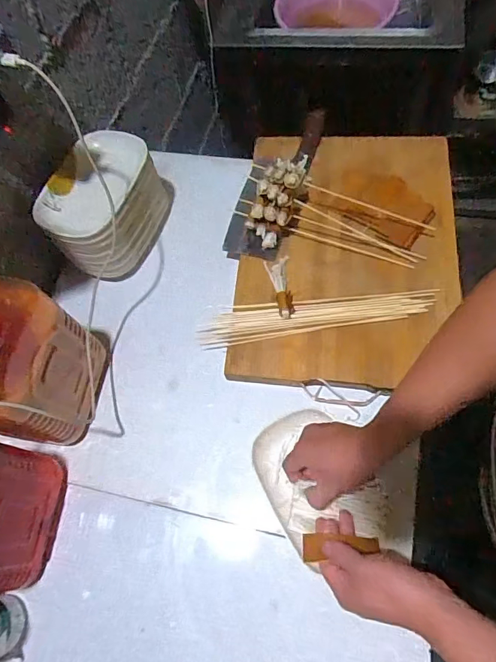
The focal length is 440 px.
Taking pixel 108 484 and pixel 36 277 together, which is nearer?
pixel 108 484

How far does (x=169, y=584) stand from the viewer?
54.1cm

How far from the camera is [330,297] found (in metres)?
0.648

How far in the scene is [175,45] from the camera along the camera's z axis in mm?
1000

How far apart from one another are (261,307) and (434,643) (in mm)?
425

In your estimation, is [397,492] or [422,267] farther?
[422,267]

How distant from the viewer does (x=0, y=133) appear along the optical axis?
0.576m

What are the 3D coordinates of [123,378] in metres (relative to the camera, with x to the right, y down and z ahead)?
(-0.184, 0.070, 0.647)

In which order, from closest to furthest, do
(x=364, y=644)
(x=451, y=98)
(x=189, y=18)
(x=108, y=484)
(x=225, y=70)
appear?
1. (x=364, y=644)
2. (x=108, y=484)
3. (x=189, y=18)
4. (x=225, y=70)
5. (x=451, y=98)

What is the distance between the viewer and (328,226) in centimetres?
67.2

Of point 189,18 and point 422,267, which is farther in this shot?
point 189,18

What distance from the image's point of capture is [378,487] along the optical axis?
1.735 feet

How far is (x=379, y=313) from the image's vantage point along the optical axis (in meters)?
0.615

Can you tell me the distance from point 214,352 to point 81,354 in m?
0.184

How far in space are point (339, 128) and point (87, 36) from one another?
35.29 inches

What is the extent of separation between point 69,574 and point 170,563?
12.8 centimetres

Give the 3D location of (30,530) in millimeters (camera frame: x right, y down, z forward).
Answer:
(-256, 235, 517)

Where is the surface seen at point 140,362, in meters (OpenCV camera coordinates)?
(-0.161, 0.047, 0.656)

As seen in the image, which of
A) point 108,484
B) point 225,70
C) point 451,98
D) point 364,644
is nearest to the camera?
point 364,644

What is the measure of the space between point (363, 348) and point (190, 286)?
29.4 cm

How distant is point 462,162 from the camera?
1451mm

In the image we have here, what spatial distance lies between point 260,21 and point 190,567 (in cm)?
137.0

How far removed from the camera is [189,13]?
3.283ft
